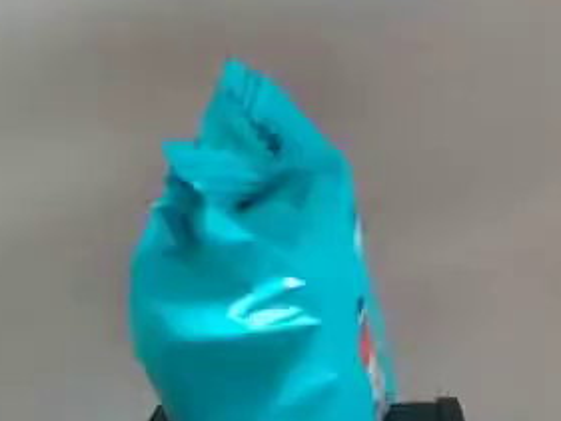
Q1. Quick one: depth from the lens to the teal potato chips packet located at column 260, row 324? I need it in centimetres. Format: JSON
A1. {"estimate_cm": 10.1}

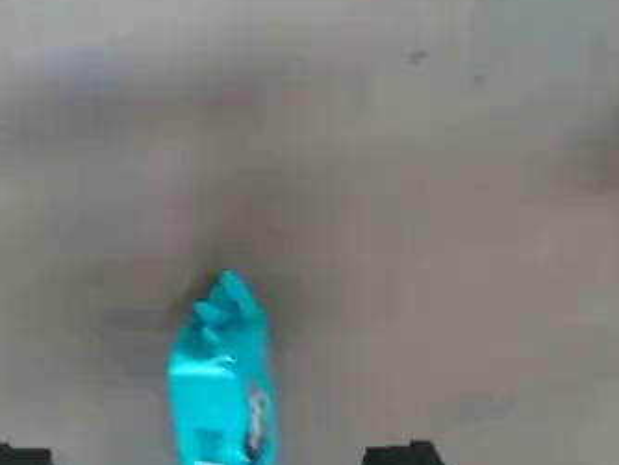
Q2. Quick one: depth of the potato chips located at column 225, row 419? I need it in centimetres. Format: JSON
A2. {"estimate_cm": 30.5}

